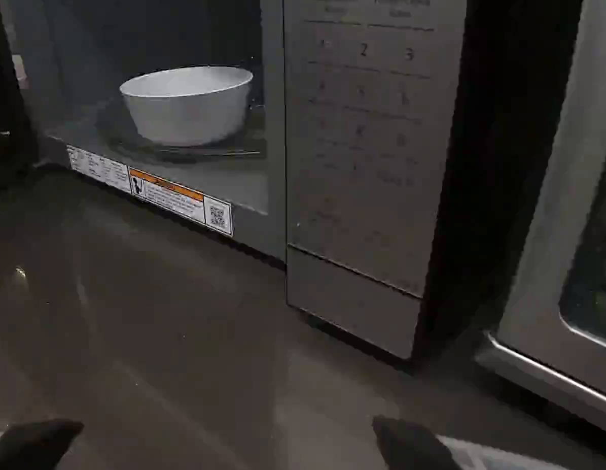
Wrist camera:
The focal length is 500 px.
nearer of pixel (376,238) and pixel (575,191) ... pixel (575,191)
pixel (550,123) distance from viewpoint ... 18.4 centimeters
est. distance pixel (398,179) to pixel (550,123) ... 6.4 centimeters
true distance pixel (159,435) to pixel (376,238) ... 14.6 centimeters
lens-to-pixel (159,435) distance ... 23.3 centimeters
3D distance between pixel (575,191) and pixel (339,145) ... 10.1 centimeters
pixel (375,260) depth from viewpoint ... 25.1 centimeters
